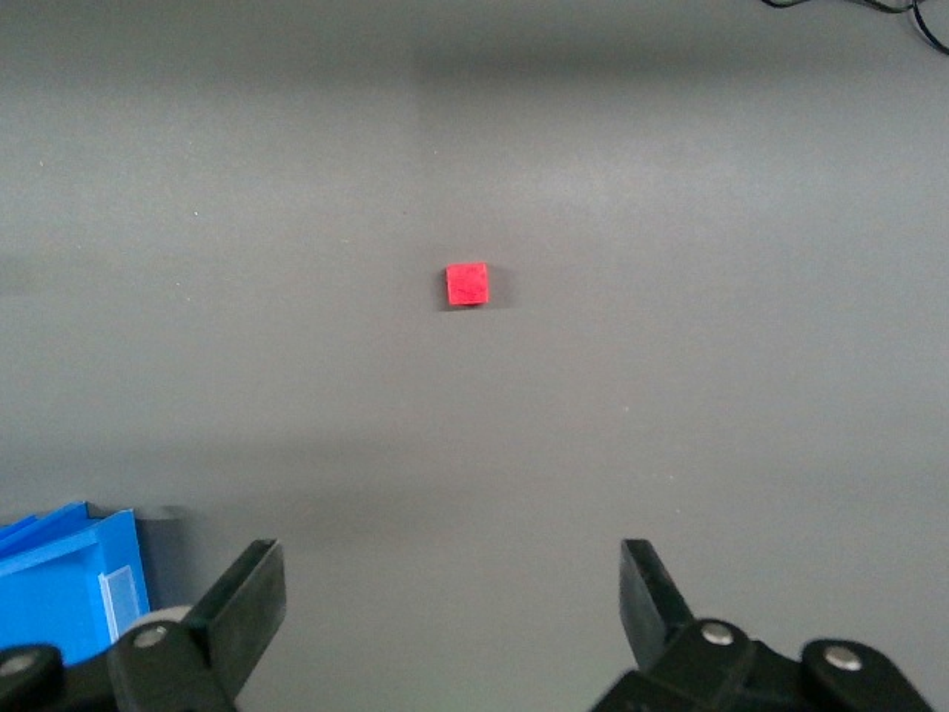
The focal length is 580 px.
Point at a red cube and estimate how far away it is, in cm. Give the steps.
Pixel: (466, 281)
Edges: (447, 284), (488, 284)
Size in pixels = 488 - 447 = 41 px
Actual size ~ 3.8 cm
Distance from the camera = focal length * actual size / size in pixels = 580 * 3.8 / 41 = 53.8 cm
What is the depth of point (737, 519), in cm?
59.3
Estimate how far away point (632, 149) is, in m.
0.53
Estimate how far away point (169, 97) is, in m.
0.52
